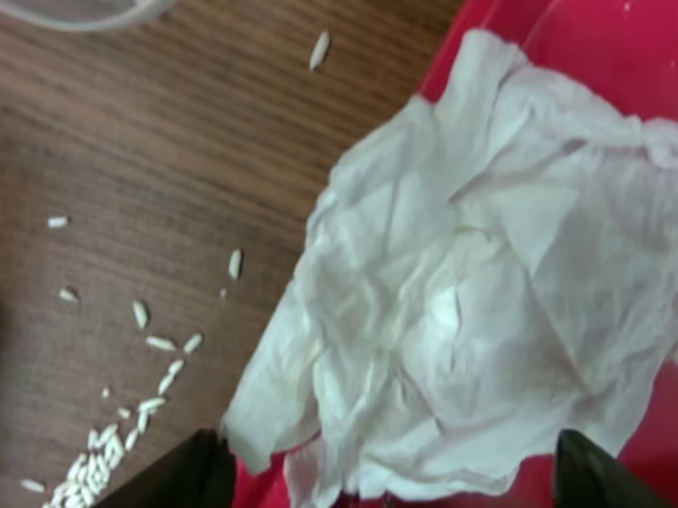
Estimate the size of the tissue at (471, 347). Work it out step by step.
Actual span ≈ 9.2 cm
Edge pixels: (400, 495), (595, 95)
Span in pixels = √((595 - 400)² + (495 - 95)²) = 445 px
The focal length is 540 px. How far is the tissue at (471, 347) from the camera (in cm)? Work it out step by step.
Distance from the camera = focal length × actual span / span in pixels = 540 × 9.2 / 445 = 11.2 cm
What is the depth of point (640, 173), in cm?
10.7
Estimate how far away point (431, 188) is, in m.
0.10
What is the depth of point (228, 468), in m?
0.10
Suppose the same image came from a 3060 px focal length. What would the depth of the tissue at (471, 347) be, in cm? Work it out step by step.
Distance from the camera = focal length × actual span / span in pixels = 3060 × 9.2 / 445 = 63.3 cm
